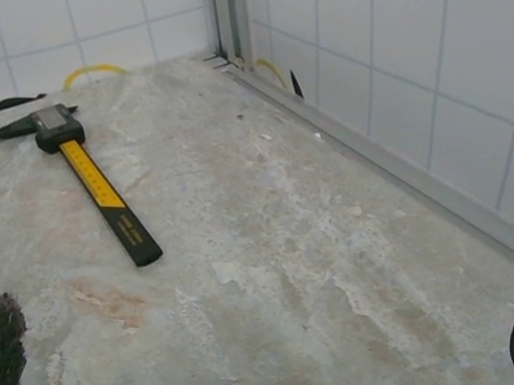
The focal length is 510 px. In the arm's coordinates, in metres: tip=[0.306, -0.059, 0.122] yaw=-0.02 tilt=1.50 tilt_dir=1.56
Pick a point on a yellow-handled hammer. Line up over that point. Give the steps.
Yellow-handled hammer: pixel (87, 172)
Going straight down, the gripper lands: below the picture
Error right in the picture ≈ -0.135 m
Error up in the picture ≈ 0.231 m
Picture right, in the arm's axes = (cos(yaw), sin(yaw)) = (cos(-0.02), sin(-0.02)) = (1.000, -0.020)
Picture up, in the arm's axes = (-sin(yaw), cos(yaw)) = (0.020, 1.000)
Move = error right * picture right + error up * picture up = -0.135 * (1.000, -0.020) + 0.231 * (0.020, 1.000) = (-0.130, 0.234) m
New position = tip + move = (0.306, -0.059) + (-0.130, 0.234) = (0.176, 0.175) m
Distance to move = sqrt((-0.130)^2 + 0.234^2) = 0.268 m
Lined up before the move (within 0.02 m)? 0.268 >= 0.02, so no
